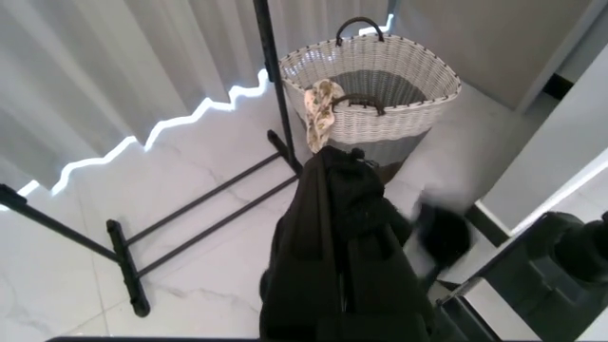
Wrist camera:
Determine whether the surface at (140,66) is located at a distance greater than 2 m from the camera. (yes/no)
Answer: no
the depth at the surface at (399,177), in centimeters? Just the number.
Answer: 120.6
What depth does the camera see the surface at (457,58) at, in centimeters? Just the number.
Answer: 146.2
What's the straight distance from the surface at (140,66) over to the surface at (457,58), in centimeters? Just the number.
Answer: 142.0
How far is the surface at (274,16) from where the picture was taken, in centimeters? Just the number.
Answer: 136.9
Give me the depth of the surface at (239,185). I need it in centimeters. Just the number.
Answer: 123.5
